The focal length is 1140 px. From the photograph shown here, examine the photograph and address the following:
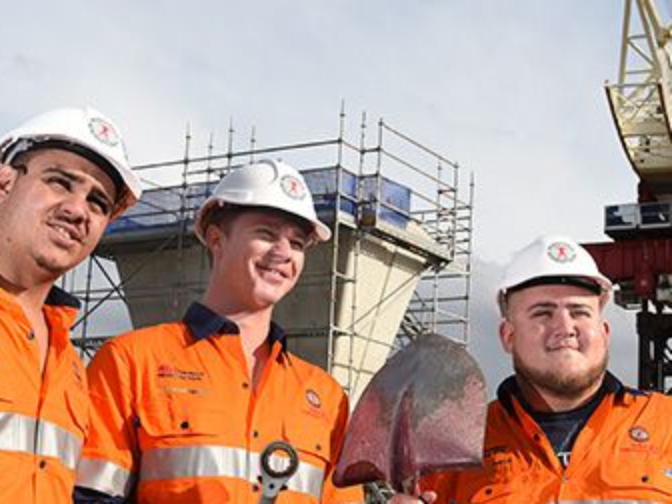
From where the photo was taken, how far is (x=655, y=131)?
1313 inches

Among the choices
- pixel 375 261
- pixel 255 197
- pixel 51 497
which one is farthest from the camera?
pixel 375 261

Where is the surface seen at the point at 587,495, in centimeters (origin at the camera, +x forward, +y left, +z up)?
(269, -61, -59)

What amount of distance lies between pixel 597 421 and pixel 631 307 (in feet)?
113

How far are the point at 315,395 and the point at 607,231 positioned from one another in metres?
34.0

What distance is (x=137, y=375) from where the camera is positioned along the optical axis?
292 centimetres

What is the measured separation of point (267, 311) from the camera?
3.13 meters

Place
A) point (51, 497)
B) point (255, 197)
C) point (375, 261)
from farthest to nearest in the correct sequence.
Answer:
point (375, 261) → point (255, 197) → point (51, 497)

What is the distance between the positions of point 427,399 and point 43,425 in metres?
0.86

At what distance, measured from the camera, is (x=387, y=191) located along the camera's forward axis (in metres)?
27.9

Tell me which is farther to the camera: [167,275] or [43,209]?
[167,275]

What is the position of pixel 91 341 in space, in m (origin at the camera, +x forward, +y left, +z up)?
(29.44, 6.14, -2.27)

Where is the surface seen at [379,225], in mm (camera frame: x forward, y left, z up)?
(26836, -1023, 623)

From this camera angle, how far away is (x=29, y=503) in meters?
2.50

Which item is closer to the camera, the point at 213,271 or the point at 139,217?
the point at 213,271

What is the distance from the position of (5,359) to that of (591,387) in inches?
56.1

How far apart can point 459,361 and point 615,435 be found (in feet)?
1.47

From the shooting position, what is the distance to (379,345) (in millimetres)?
27755

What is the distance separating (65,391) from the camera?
2690mm

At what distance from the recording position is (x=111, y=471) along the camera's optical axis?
2793mm

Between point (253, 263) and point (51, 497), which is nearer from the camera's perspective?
point (51, 497)

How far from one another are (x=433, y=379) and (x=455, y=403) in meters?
0.08

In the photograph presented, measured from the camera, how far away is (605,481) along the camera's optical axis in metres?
2.70
